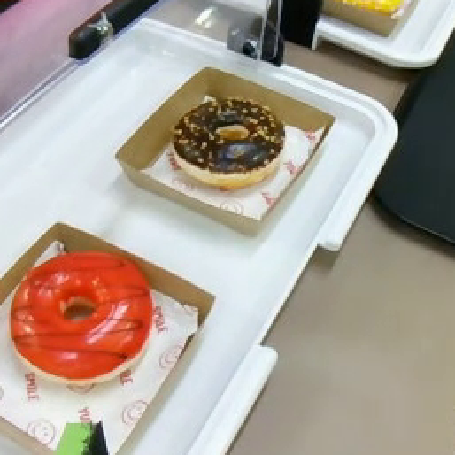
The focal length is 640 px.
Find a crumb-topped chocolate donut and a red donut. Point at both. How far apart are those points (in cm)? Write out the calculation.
Crumb-topped chocolate donut: at (231, 137), depth: about 52.8 cm
Red donut: at (84, 303), depth: about 41.0 cm
Offset across the image: about 15.7 cm
Depth offset = 52.8 - 41.0 = 11.8 cm
Straight-line distance = sqrt(offset across the image^2 + depth offset^2) = sqrt(15.7^2 + 11.8^2) = 19.6 cm
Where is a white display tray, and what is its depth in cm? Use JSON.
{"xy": [48, 170], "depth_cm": 52.4}
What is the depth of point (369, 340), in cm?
45.0
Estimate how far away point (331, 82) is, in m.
0.638
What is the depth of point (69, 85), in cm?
59.5
